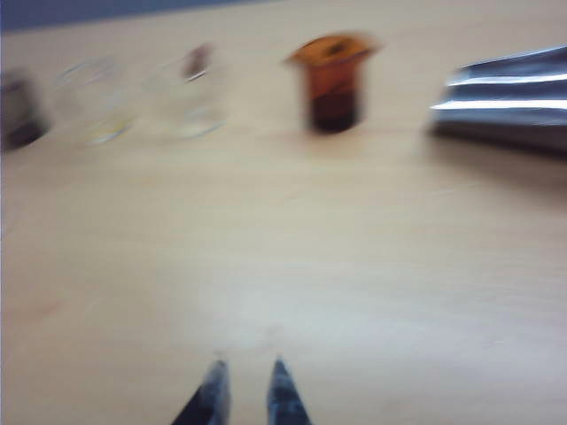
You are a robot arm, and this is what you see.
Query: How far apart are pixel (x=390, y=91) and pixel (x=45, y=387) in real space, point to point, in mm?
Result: 350 mm
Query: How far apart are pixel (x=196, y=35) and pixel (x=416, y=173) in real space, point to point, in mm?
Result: 454 mm
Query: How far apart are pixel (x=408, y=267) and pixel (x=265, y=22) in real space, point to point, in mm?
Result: 484 mm
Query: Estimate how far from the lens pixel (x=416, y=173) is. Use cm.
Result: 29.2 cm
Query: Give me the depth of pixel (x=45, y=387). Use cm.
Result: 21.9 cm
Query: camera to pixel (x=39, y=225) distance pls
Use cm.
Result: 32.8 cm
